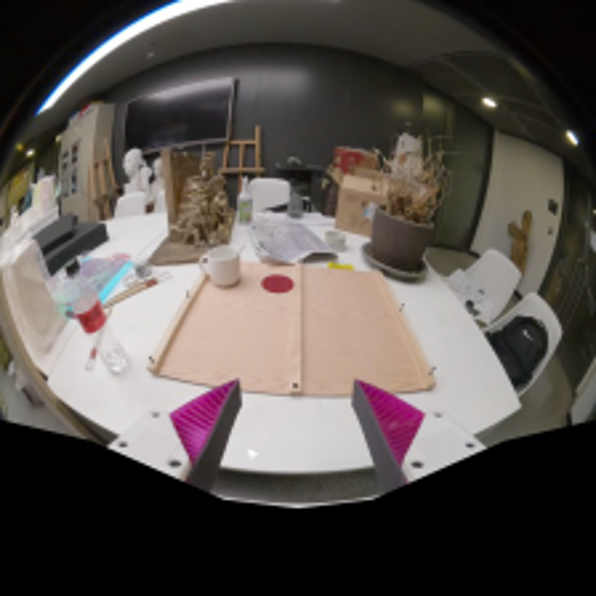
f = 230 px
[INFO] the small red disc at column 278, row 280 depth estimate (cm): 66.5
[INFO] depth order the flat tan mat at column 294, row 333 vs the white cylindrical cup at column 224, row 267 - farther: white cylindrical cup
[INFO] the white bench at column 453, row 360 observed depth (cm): 45.6
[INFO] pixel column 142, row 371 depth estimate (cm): 36.5
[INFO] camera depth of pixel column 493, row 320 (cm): 101.0
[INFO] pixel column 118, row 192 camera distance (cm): 216.4
